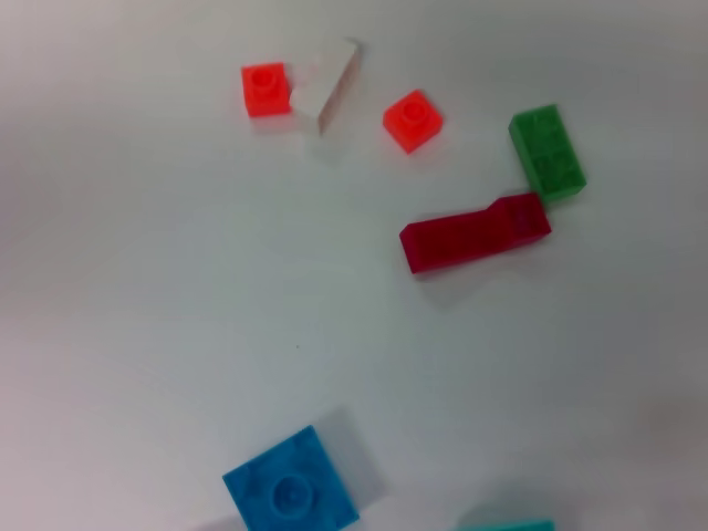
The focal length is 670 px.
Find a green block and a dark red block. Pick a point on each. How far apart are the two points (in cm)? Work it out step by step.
Green block: pixel (544, 148), depth ≈ 22.8 cm
Dark red block: pixel (444, 242), depth ≈ 22.1 cm
Difference in the image plane ≈ 4.7 cm
Depth difference = 22.8 − 22.1 = 0.7 cm
Straight-line distance = √(difference in the image plane² + depth difference²) = √(4.7² + 0.7²) = 4.8 cm
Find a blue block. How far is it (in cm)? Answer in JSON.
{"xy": [289, 489], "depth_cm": 20.1}
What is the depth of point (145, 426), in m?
0.214
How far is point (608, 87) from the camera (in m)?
0.247
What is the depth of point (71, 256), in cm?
22.9
